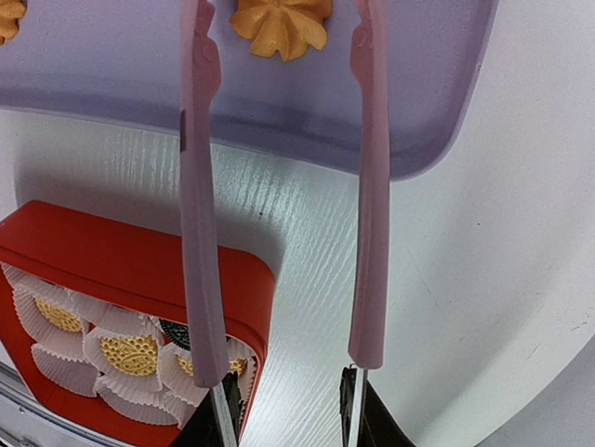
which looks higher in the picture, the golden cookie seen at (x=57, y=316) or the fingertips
the golden cookie seen at (x=57, y=316)
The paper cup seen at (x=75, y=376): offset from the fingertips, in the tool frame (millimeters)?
194 left, then 134 down, then 79 forward
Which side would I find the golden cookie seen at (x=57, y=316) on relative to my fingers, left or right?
left
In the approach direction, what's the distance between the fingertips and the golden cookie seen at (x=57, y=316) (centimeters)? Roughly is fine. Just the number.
8
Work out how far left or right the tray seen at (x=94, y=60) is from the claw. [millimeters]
96 left
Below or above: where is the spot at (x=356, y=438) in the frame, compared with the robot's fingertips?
below
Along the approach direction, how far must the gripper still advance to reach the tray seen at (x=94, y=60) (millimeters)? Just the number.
88
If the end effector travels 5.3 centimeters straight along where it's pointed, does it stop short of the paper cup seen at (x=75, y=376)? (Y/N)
Y
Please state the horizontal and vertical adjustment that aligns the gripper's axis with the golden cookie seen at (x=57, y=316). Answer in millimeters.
178 left, then 61 down
